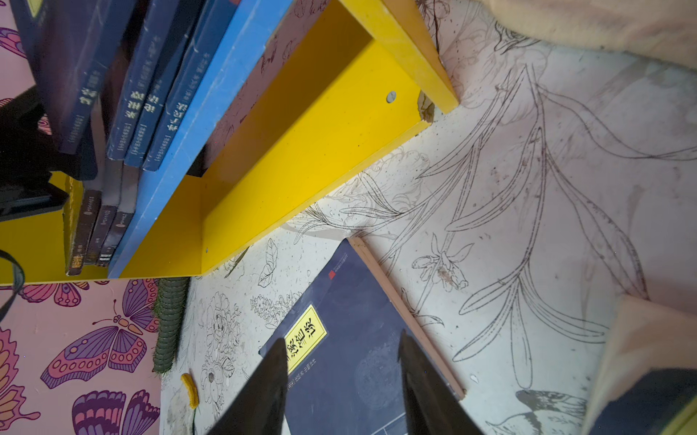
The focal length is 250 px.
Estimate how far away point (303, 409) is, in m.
0.244
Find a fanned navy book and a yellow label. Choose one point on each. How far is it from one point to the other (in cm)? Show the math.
Fanned navy book: at (71, 32), depth ≈ 13.4 cm
Yellow label: at (308, 331), depth ≈ 24.5 cm
Gap in the image plane ≈ 23.5 cm
Depth gap = 24.5 − 13.4 = 11.1 cm
Distance = √(gap in the image plane² + depth gap²) = √(23.5² + 11.1²) = 26.0 cm
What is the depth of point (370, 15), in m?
0.111
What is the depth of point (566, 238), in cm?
13.3
